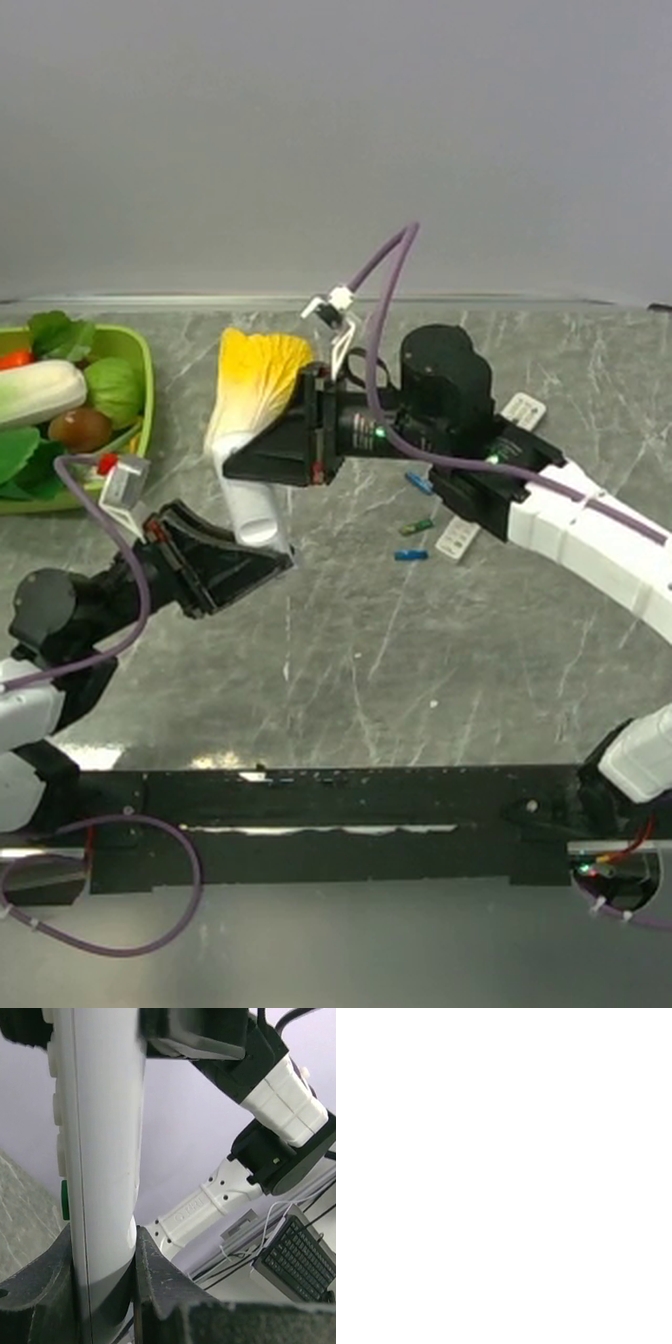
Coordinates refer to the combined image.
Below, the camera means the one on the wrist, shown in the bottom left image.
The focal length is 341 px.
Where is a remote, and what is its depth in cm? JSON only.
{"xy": [96, 1156], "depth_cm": 7.8}
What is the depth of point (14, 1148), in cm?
77.7
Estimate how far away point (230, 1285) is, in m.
0.841
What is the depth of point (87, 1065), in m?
0.068
